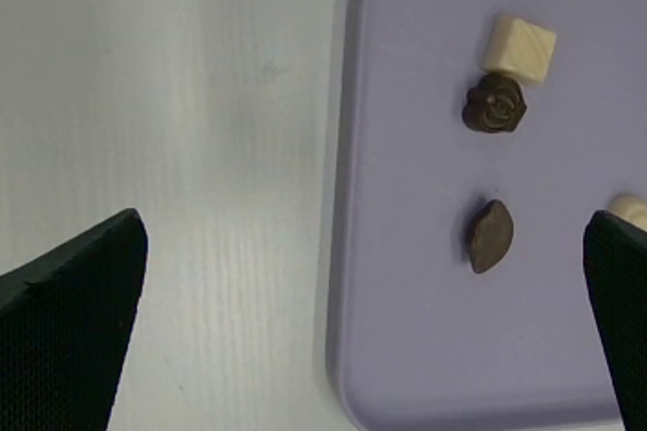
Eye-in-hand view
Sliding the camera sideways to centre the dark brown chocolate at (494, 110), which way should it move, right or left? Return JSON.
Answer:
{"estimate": "right"}
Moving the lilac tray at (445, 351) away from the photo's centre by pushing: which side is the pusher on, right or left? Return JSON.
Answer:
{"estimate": "left"}
